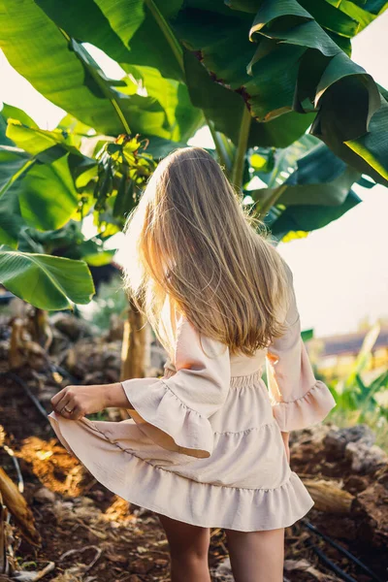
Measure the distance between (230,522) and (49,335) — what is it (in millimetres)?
4379

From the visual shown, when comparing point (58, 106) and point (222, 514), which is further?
point (58, 106)

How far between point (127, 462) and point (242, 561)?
1.30 ft

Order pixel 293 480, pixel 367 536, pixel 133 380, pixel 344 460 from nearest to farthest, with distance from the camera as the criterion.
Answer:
pixel 133 380 < pixel 293 480 < pixel 367 536 < pixel 344 460

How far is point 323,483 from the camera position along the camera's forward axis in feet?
9.18

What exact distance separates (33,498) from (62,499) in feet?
0.67

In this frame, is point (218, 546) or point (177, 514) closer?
point (177, 514)

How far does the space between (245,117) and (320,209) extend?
83cm

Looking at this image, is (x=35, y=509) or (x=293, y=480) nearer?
(x=293, y=480)

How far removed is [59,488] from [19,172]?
1.72m

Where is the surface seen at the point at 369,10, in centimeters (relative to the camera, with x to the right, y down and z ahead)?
(71, -115, 234)

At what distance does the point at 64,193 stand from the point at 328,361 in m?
4.12

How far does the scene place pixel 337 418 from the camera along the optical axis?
4309 mm

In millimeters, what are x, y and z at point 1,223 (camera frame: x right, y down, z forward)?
(-840, -294, 2498)

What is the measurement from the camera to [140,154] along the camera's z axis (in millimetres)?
2645

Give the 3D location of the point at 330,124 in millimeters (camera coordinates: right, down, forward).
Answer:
(456, -557, 1918)

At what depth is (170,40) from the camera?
2693 millimetres

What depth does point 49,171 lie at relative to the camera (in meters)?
2.98

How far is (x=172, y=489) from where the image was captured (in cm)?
149

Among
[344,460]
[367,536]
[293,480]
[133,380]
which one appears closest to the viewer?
[133,380]

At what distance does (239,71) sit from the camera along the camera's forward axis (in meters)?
2.21

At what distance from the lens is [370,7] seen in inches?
92.7

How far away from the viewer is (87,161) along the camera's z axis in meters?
2.87
